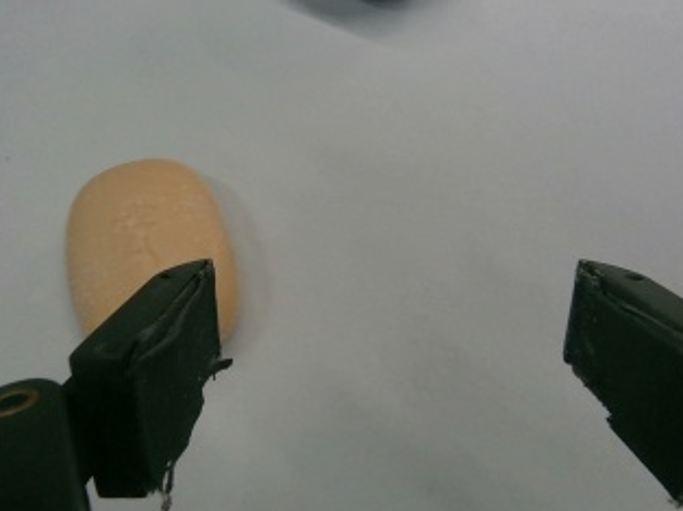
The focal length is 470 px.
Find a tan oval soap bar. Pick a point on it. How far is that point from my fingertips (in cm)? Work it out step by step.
Where the fingertips would meet: pixel (389, 288), depth ≈ 11.2 cm
Tan oval soap bar: pixel (146, 222), depth ≈ 17.2 cm
Ahead = object depth − fingertip depth = 17.2 − 11.2 = 6.0 cm
Right of the fingertips ≈ -8.3 cm
Down from the fingertips ≈ -2.0 cm
Straight-line distance = √(ahead² + right² + down²) = √(6.0² + (-8.3)² + (-2.0)²) = 10.4 cm
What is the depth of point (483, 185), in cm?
21.9
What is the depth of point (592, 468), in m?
0.158
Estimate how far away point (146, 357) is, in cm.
6.6
